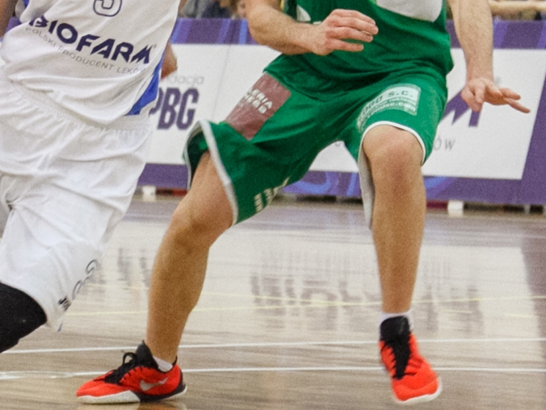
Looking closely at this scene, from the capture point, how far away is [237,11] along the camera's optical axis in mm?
16659

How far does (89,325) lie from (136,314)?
379 mm

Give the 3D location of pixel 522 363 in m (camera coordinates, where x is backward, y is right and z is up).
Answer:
(-6.71, 0.88, -0.56)

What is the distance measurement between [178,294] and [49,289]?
76 centimetres

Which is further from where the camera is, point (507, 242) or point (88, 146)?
point (507, 242)

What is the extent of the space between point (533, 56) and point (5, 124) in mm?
8980

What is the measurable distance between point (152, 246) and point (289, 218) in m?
2.78

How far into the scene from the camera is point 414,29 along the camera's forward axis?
590 centimetres

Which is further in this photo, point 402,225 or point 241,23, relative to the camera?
point 241,23

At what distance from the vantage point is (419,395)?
17.9 ft

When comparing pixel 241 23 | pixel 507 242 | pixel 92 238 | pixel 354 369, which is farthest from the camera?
pixel 241 23

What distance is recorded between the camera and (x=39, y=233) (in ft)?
17.1

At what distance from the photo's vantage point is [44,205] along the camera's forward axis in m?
5.29

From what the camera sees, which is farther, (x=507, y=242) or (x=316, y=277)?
(x=507, y=242)

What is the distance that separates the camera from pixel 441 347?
713cm

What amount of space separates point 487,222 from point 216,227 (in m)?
7.88

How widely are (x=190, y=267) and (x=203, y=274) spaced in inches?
2.7

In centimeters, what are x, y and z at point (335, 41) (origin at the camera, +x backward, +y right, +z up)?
(-551, 18, 48)

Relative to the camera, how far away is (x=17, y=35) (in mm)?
5569

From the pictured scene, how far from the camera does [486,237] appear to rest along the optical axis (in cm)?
1216

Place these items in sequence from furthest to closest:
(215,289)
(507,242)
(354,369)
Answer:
(507,242) > (215,289) > (354,369)

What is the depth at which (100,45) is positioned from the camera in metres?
5.46

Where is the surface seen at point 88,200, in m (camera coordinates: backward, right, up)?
(-5.35, -0.52, 0.01)
